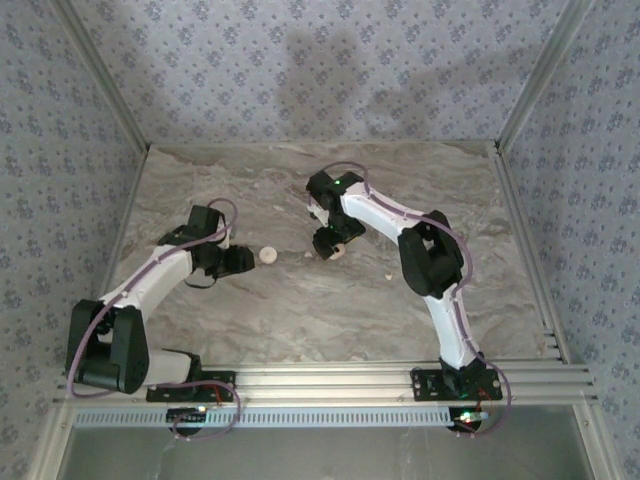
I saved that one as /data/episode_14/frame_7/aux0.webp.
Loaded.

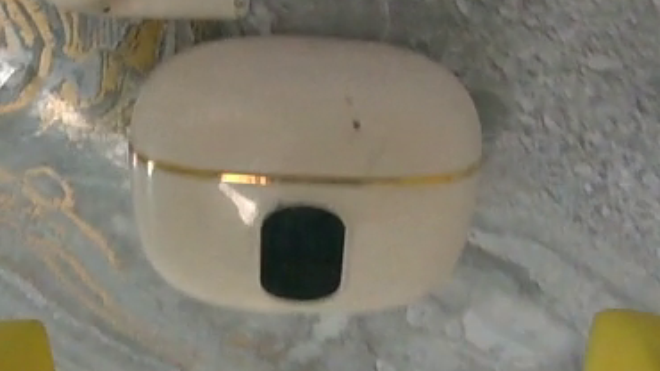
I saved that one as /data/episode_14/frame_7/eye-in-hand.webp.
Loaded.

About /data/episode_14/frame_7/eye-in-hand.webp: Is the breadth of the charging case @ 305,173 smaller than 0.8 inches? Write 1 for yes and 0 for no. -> 0
